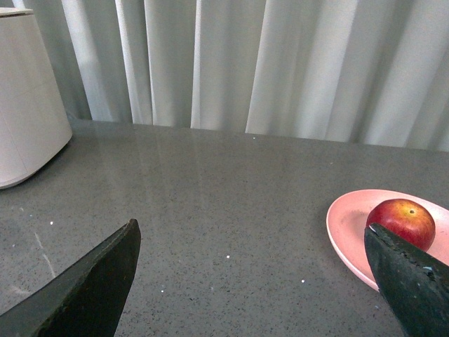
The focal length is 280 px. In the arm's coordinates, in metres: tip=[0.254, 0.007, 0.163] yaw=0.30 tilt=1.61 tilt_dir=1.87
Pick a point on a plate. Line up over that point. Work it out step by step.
Plate: at (348, 212)
Spot straight below the gripper: below the image
Offset right in the image ≈ 0.204 m
Offset up in the image ≈ 0.296 m
Image right, in the arm's axes = (cos(yaw), sin(yaw)) = (cos(0.30), sin(0.30)) = (0.955, 0.296)
Image up, in the arm's axes = (-sin(yaw), cos(yaw)) = (-0.296, 0.955)
Move = offset right × image right + offset up × image up = 0.204 × (0.955, 0.296) + 0.296 × (-0.296, 0.955) = (0.107, 0.343) m
Target = tip + move = (0.254, 0.007) + (0.107, 0.343) = (0.361, 0.350) m
Distance to move = √(0.107² + 0.343²) = 0.359 m
Lined up to begin with (within 0.02 m)? 0.359 ≥ 0.02, so no
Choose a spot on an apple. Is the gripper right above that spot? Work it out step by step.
Apple: at (404, 217)
Spot straight below the gripper: below the image
Offset right in the image ≈ 0.229 m
Offset up in the image ≈ 0.210 m
Image right, in the arm's axes = (cos(yaw), sin(yaw)) = (cos(0.30), sin(0.30)) = (0.955, 0.296)
Image up, in the arm's axes = (-sin(yaw), cos(yaw)) = (-0.296, 0.955)
Move = offset right × image right + offset up × image up = 0.229 × (0.955, 0.296) + 0.210 × (-0.296, 0.955) = (0.157, 0.268) m
Target = tip + move = (0.254, 0.007) + (0.157, 0.268) = (0.411, 0.275) m
Distance to move = √(0.157² + 0.268²) = 0.311 m
Lined up (within 0.02 m)? 0.311 ≥ 0.02, so no
